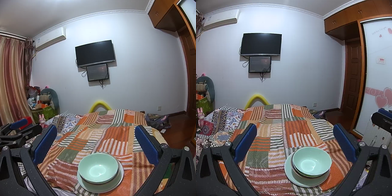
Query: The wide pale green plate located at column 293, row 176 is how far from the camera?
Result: Approximately 0.9 feet
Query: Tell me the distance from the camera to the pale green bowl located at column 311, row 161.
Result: Approximately 1.0 feet
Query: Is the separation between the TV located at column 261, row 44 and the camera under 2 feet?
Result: Nope
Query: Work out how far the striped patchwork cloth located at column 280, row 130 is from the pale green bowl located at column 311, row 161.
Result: Approximately 1.1 feet
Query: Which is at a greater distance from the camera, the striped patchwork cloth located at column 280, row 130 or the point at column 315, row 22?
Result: The point at column 315, row 22
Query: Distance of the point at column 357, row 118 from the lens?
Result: Approximately 4.2 feet
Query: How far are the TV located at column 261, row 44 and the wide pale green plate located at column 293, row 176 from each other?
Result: Approximately 5.8 feet
